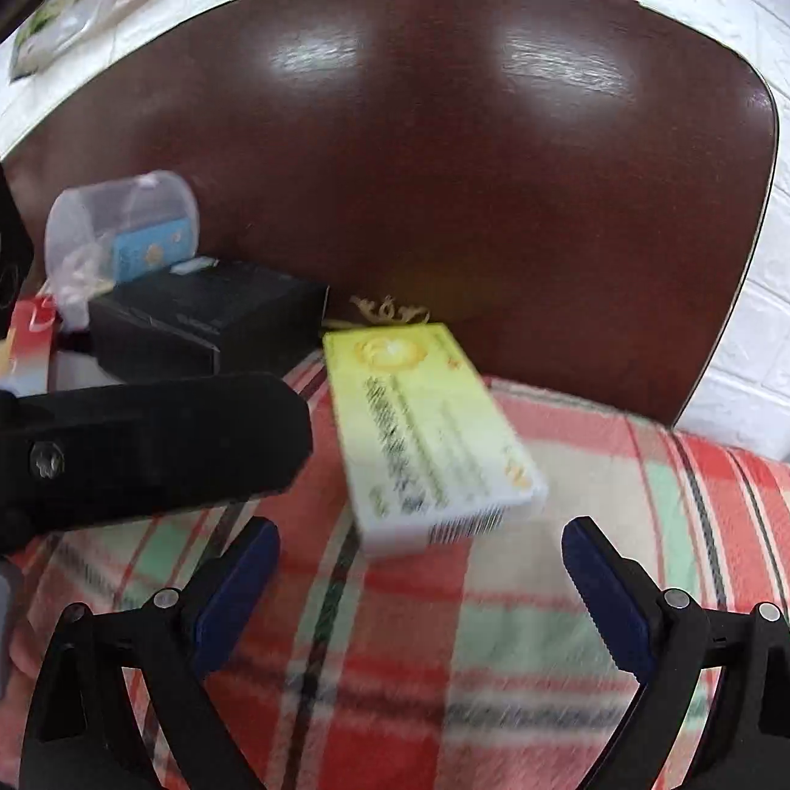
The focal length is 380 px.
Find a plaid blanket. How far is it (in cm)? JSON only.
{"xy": [459, 665], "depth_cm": 10.3}
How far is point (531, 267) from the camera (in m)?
0.177
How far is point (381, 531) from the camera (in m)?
0.117
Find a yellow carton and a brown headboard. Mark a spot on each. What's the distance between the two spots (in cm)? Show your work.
Yellow carton: pixel (436, 462), depth ≈ 14.0 cm
Brown headboard: pixel (550, 174), depth ≈ 14.4 cm
Difference in the image plane ≈ 14.4 cm
Depth difference = 14.4 - 14.0 = 0.4 cm
Distance = √(difference in the image plane² + depth difference²) = √(14.4² + 0.4²) = 14.4 cm
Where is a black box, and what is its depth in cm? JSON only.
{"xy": [233, 316], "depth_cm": 15.1}
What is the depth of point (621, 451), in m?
0.177
